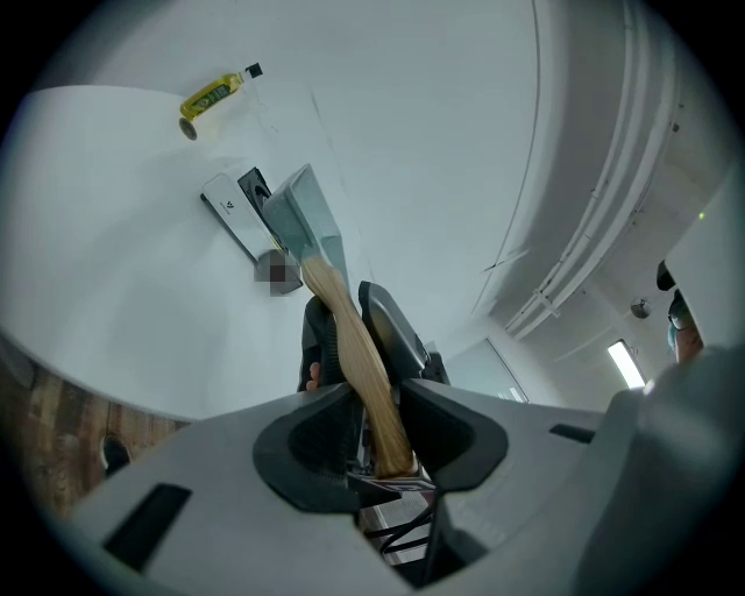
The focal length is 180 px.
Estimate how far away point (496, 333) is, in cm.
242.3
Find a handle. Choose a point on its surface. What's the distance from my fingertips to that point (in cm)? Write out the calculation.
Where the fingertips would meet: pixel (385, 378), depth ≈ 11.0 cm
Handle: pixel (363, 369), depth ≈ 9.3 cm
Forward = object depth - fingertip depth = 9.3 - 11.0 = -1.7 cm
Right of the fingertips ≈ -1.3 cm
Down from the fingertips ≈ -1.4 cm
Distance = sqrt(forward^2 + right^2 + down^2) = sqrt((-1.7)^2 + (-1.3)^2 + (-1.4)^2) = 2.6 cm
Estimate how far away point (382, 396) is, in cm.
8.8
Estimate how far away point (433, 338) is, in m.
2.24
